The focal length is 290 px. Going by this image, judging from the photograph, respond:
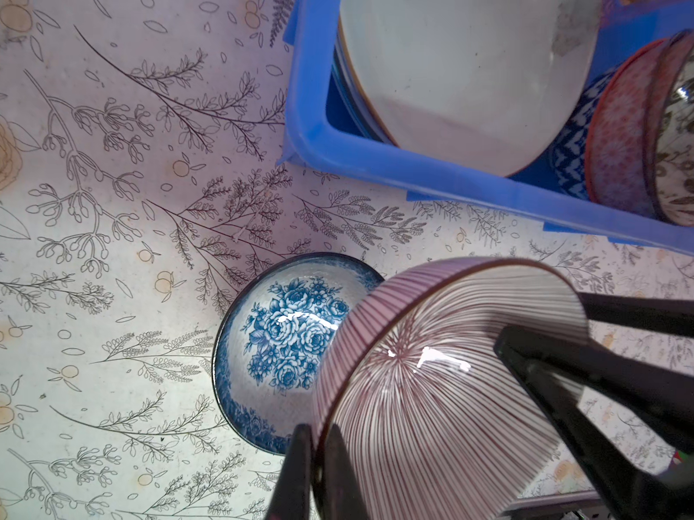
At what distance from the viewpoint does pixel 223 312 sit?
0.636 feet

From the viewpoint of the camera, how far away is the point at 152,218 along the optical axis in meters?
0.168

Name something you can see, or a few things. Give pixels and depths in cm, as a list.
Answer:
- blue-white floral bowl (278, 352): 20.2 cm
- bin (408, 165): 12.2 cm
- purple-striped bowl (445, 382): 14.9 cm
- orange bowl (621, 135): 20.5 cm

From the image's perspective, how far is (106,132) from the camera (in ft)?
0.504

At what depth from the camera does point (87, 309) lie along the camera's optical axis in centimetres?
16.0

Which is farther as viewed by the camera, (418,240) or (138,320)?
(418,240)

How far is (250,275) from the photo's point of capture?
198mm

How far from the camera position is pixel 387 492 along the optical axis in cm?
12.8

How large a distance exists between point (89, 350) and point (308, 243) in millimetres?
153

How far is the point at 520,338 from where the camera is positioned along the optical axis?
0.124m

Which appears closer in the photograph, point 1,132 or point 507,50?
point 1,132

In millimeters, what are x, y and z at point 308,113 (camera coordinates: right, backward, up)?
(-14, -103, 47)

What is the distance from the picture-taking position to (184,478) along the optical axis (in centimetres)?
19.9

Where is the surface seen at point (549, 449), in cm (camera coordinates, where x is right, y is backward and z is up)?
(8.7, -13.4, -7.8)

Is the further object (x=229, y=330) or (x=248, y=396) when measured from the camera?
(x=248, y=396)

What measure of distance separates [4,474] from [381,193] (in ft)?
0.991

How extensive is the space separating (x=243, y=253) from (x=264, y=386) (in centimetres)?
8.6

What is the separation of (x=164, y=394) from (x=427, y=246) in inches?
8.88
